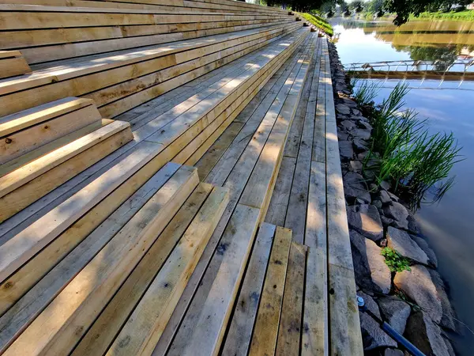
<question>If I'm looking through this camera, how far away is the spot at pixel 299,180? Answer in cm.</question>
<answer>The camera is 191.5 cm from the spot at pixel 299,180.</answer>
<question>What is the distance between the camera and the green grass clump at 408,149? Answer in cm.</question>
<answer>Somewhere near 268.9 cm.</answer>
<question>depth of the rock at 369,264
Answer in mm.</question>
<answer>Roughly 1690 mm.</answer>
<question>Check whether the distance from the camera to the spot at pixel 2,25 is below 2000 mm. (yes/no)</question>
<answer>yes</answer>
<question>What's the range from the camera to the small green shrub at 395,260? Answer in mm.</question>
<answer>Its depth is about 1765 mm.</answer>
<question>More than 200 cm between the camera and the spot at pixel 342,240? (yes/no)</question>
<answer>no</answer>
